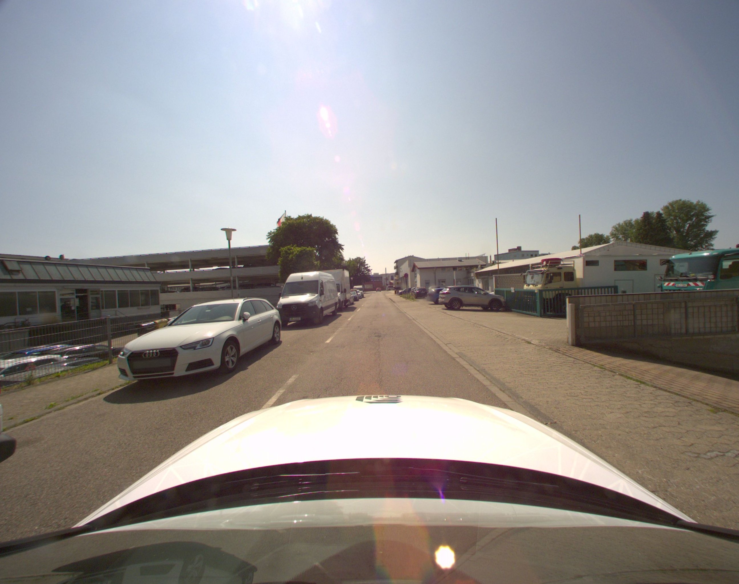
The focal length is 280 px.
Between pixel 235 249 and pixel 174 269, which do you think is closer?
pixel 235 249

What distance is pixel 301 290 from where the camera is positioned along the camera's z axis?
573 inches

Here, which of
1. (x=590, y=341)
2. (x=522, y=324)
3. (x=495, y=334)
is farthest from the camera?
(x=522, y=324)

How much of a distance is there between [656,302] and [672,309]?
2.02 ft

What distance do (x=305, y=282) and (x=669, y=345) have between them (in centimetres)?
1281

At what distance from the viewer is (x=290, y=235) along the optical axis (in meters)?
35.0

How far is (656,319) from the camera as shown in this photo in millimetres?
6690

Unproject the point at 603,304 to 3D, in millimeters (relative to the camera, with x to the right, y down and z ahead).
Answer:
(5602, 350, 6783)

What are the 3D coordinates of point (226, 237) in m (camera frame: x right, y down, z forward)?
(-6.79, -2.37, 12.66)

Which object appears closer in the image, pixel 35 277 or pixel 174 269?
pixel 35 277

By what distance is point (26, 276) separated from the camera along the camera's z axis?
947 inches

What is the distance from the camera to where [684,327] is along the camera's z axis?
6607 mm

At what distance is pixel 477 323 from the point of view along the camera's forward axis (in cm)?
1126

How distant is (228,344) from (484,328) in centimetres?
825

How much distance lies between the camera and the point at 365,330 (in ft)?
36.6

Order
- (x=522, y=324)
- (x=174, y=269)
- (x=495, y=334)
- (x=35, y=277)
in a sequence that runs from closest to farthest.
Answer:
1. (x=495, y=334)
2. (x=522, y=324)
3. (x=35, y=277)
4. (x=174, y=269)

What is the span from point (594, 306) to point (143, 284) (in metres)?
43.1

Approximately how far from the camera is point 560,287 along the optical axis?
1556cm

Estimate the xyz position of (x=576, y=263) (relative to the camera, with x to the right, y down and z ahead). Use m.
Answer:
(11.61, -1.51, 15.90)

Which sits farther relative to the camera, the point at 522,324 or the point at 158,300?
the point at 158,300

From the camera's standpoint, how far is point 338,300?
18.4 m

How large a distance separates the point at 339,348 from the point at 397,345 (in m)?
1.66

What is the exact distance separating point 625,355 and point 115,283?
42.3m
